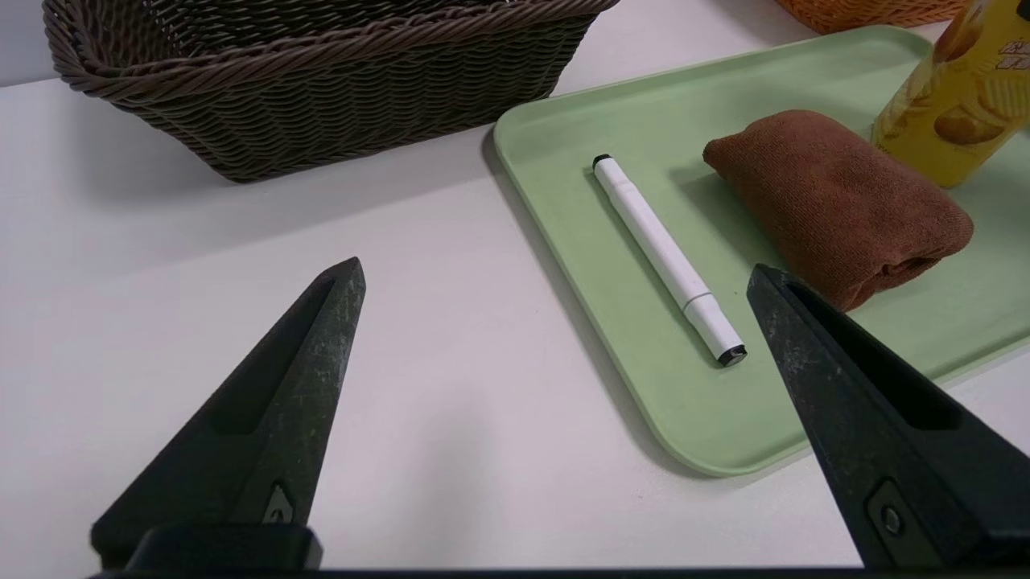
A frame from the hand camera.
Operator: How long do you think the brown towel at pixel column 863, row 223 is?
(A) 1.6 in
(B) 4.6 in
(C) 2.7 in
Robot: B
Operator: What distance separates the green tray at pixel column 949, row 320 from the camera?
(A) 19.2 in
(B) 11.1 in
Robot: B
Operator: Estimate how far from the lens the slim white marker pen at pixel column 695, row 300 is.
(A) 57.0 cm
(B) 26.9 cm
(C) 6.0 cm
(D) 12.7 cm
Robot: B
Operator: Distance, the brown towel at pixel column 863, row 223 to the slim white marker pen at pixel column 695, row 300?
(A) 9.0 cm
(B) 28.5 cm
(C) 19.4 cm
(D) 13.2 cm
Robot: A
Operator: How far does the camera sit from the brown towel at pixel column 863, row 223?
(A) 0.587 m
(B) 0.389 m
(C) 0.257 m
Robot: C
